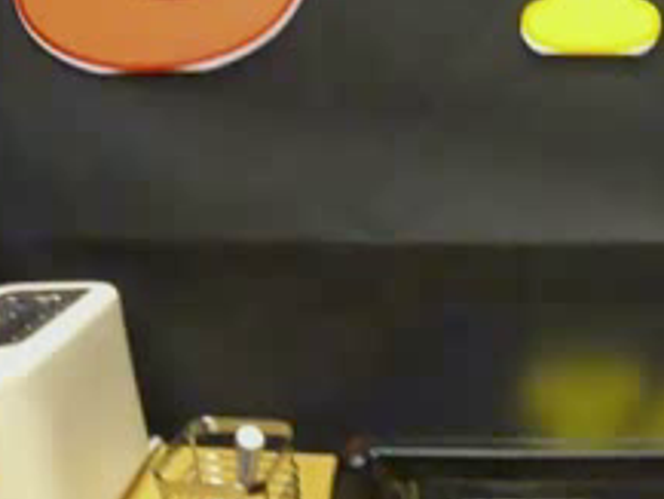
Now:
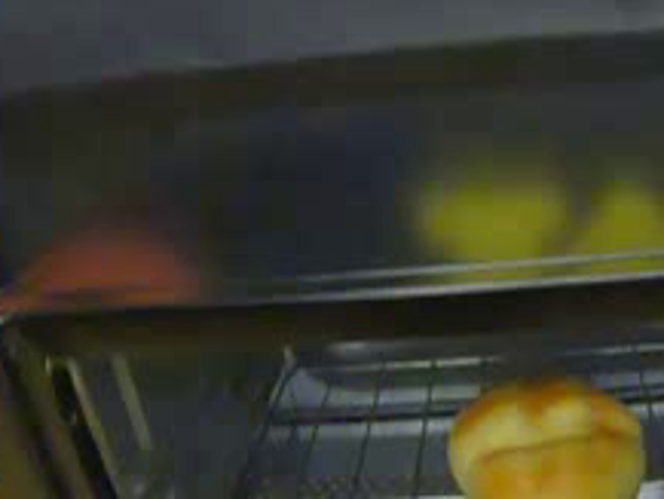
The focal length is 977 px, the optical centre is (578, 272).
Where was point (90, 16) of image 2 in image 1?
[266, 181]
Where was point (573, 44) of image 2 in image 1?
out of view
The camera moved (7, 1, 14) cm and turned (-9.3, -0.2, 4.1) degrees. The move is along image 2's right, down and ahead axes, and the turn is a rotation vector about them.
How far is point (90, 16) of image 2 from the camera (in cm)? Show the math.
In image 1: (266, 181)
Lens distortion: too large to triangulate
Estimated depth ~ 55.1 cm
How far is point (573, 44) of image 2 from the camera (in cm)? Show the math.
In image 1: out of view, so can't triangulate
Estimated depth ~ 58.6 cm
